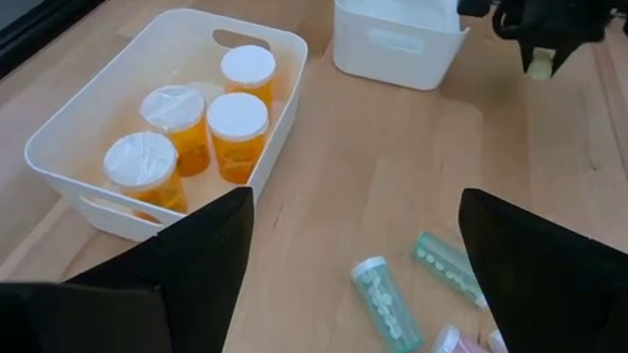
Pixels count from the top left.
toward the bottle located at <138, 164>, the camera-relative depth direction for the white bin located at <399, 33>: closer
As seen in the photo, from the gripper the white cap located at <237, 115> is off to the left.
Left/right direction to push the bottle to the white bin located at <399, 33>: right.
